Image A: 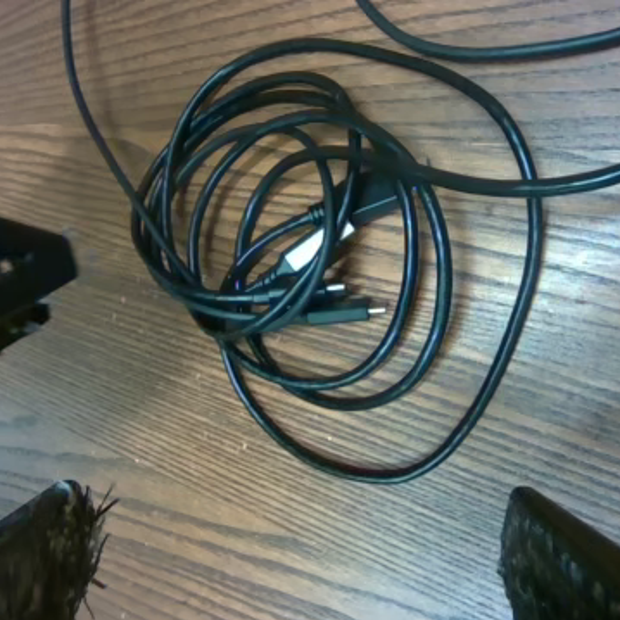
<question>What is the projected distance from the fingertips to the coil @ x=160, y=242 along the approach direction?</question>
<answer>About 0.171 m.</answer>
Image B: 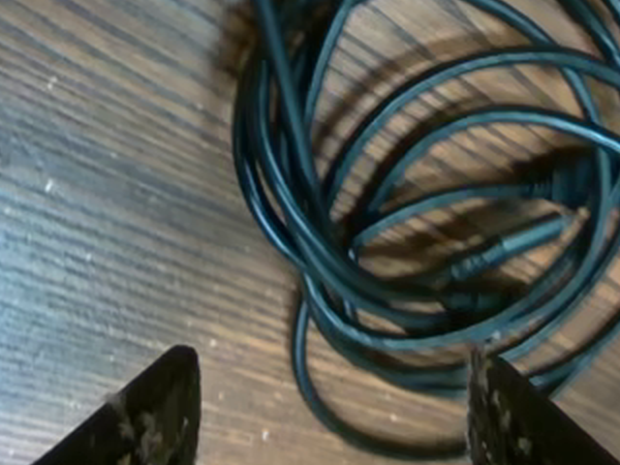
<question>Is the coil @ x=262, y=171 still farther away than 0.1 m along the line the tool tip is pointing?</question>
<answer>No.</answer>
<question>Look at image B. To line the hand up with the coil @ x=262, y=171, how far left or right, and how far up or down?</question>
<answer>Left: 0.018 m, then up: 0.006 m.</answer>
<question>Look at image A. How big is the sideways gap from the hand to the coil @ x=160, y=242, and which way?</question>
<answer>Left: 0.067 m.</answer>
